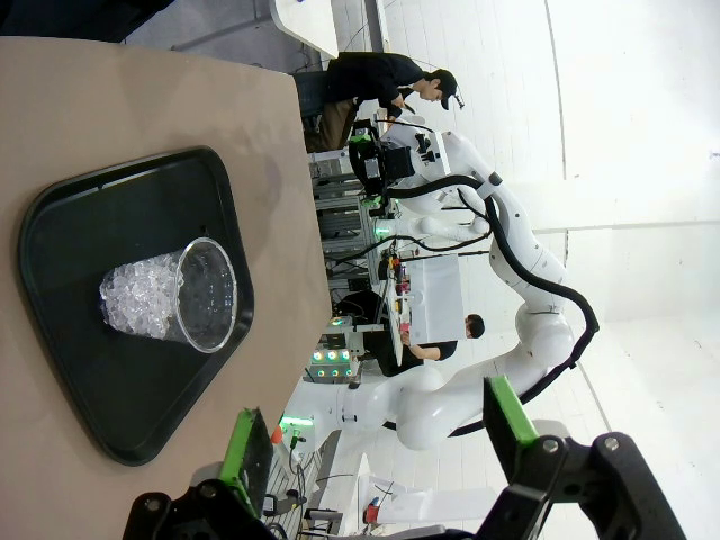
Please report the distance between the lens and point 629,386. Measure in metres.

About 2.9 m.

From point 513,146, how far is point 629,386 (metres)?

About 2.4 m.

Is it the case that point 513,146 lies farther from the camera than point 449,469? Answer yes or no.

Yes.

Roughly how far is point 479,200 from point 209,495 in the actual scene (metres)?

About 0.8 m.

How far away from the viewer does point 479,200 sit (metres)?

About 0.8 m.

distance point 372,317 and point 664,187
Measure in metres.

About 3.1 m.

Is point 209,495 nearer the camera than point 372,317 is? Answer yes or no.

Yes.

